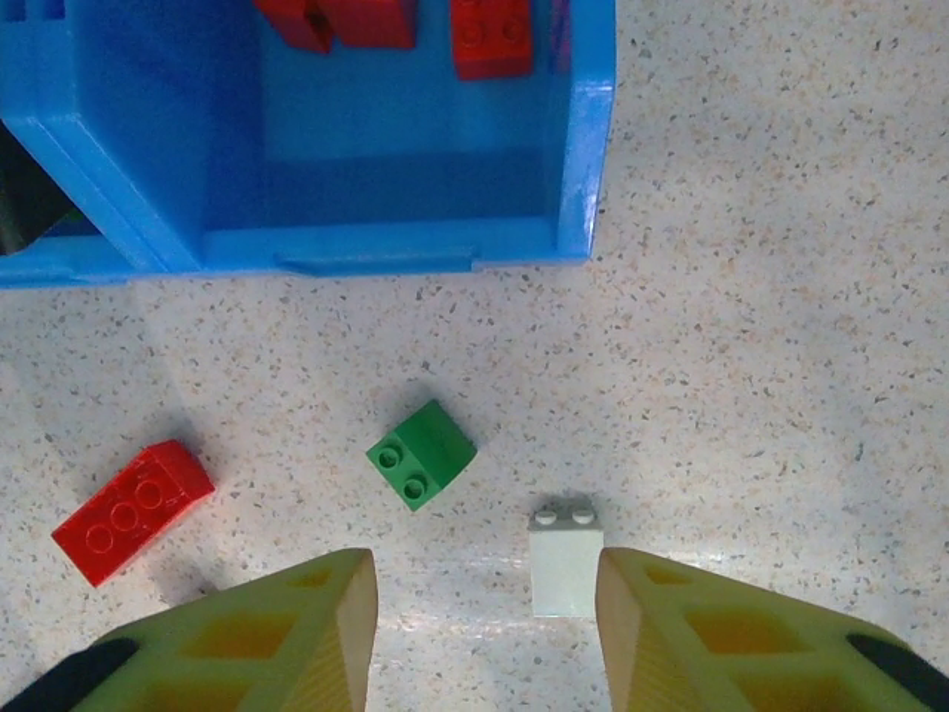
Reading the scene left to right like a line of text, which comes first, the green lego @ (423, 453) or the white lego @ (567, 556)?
the green lego
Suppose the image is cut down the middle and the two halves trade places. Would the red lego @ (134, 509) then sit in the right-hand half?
yes
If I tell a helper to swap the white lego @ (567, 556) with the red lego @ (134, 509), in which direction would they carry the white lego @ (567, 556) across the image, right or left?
left
